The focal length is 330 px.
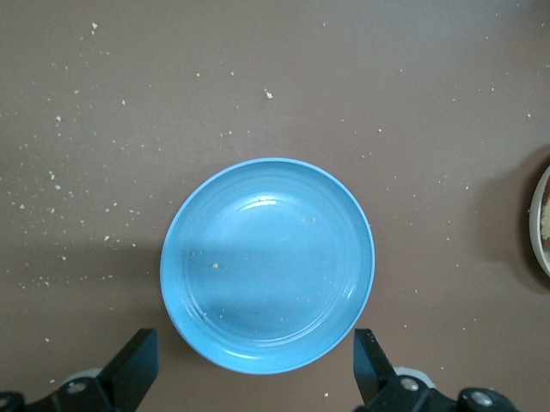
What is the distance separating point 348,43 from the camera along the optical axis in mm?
333

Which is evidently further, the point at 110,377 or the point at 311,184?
the point at 311,184

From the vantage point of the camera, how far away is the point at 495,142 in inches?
15.33

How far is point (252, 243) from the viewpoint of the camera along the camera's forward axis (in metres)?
0.313

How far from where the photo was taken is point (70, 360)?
0.283 metres

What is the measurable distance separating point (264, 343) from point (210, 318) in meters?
0.058

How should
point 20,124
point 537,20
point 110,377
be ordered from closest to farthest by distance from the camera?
point 110,377 < point 20,124 < point 537,20

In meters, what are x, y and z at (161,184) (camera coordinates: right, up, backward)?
(-0.103, 0.023, -0.294)

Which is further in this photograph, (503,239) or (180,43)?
(503,239)

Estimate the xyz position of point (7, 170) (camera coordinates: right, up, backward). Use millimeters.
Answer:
(-215, 31, -262)

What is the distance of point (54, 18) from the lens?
0.869ft

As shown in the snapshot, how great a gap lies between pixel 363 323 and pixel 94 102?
33.4cm

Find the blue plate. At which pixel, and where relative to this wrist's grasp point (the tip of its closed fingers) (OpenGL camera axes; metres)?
(267,265), offset (0.001, 0.009, -0.154)

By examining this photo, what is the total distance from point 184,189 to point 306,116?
5.37 inches

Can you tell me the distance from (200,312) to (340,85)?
258 mm

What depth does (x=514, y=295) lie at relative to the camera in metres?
0.412

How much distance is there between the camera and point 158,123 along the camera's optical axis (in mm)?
291

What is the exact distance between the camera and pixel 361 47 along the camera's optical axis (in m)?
0.337
